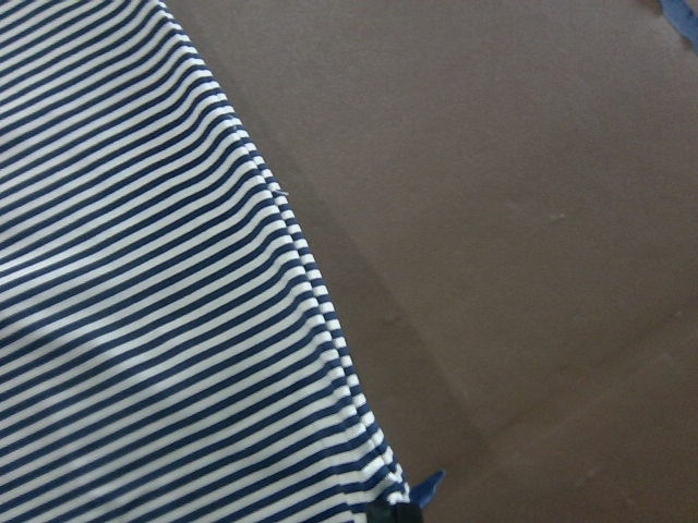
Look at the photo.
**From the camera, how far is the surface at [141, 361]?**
186 mm.

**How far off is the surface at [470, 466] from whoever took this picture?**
180 mm.

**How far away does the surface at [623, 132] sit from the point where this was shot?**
197 mm.

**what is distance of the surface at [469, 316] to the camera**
189 mm.

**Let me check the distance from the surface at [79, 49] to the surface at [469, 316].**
195 mm.

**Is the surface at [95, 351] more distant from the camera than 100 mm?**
Yes.

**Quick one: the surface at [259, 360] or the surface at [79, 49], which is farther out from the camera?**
The surface at [79, 49].

